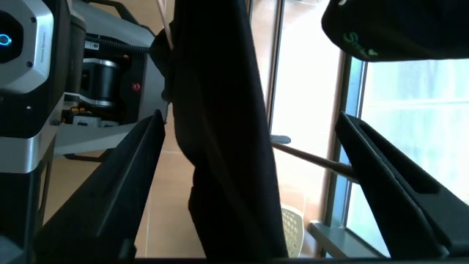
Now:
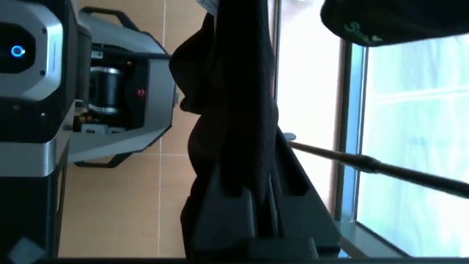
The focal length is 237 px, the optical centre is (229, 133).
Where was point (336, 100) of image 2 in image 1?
[333, 104]
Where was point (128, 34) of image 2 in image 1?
[126, 26]
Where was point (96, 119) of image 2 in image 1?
[89, 112]
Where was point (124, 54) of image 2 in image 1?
[120, 47]
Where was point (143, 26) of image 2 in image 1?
[143, 19]
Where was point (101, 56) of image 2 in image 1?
[97, 48]
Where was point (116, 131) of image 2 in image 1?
[108, 125]
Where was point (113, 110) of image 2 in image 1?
[107, 103]
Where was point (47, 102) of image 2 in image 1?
[33, 95]
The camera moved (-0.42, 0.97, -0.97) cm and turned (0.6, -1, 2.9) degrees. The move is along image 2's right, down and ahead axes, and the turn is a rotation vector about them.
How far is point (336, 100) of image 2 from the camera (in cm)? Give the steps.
Same point in image 1: (333, 104)
Lens distortion: small
Without the rotation = (333, 104) rotated by (-0.6, 1, -2.9) degrees = (336, 101)
Parallax in y = 101 - 100 = 1 px, too small to triangulate
Depth by eye ≈ 119.3 cm
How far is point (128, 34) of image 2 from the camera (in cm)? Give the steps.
Same point in image 1: (126, 26)
Lens distortion: small
Without the rotation = (126, 26) rotated by (-0.6, 1, -2.9) degrees = (126, 35)
Parallax in x = 126 - 128 = -2 px, too small to triangulate
Depth by eye ≈ 87.7 cm
